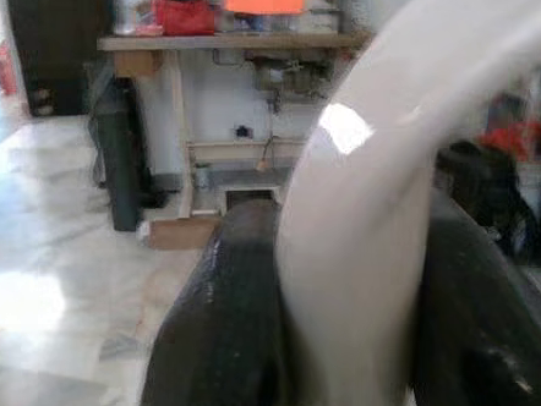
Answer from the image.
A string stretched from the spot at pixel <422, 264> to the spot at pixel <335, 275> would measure 1.3 cm.
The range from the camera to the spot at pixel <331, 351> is 6.5 cm.
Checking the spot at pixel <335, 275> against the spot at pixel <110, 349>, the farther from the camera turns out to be the spot at pixel <110, 349>.
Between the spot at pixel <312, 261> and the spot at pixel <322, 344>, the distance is 1.2 cm.
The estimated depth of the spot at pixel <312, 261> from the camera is 6.1 cm.
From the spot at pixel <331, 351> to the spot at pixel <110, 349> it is 127.6 cm.
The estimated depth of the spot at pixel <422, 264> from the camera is 6.5 cm.
